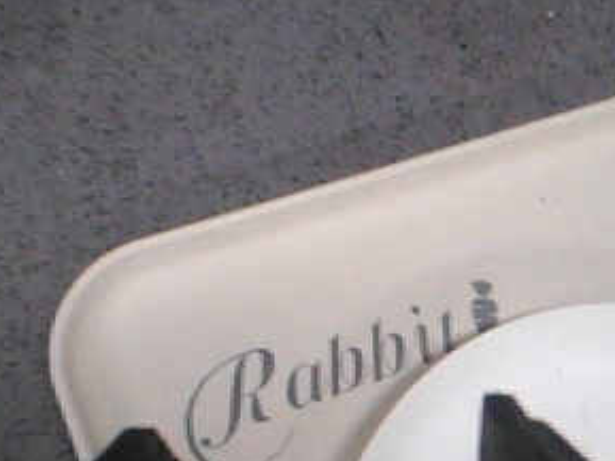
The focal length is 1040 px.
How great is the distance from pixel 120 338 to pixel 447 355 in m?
0.09

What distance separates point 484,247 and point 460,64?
0.231 ft

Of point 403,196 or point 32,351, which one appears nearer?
point 32,351

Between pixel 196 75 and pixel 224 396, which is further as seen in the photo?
pixel 196 75

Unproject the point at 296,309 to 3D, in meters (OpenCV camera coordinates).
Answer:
(-0.003, 0.023, 0.298)

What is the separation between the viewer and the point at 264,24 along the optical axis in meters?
0.35

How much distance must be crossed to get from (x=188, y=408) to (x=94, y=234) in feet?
0.20

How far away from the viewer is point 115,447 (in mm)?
113

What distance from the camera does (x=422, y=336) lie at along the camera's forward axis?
29.8 cm

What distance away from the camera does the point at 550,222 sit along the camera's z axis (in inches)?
12.73

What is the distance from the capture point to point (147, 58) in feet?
1.10

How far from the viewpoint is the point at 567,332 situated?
0.29 m

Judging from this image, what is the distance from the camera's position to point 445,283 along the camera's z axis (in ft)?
1.01

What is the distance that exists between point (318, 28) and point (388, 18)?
25mm

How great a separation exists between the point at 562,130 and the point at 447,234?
0.05 metres

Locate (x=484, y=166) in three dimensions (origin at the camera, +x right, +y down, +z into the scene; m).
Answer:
(0.055, -0.020, 0.327)

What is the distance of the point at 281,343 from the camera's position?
0.29 meters

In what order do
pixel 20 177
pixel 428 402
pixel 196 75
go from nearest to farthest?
pixel 428 402 < pixel 20 177 < pixel 196 75

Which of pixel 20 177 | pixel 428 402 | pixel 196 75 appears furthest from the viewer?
pixel 196 75

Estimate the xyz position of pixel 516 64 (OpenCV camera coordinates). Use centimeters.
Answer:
(7.1, -5.6, 35.4)

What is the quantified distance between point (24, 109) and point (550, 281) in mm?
167

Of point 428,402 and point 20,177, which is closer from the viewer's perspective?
point 428,402

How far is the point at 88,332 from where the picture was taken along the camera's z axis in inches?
11.19
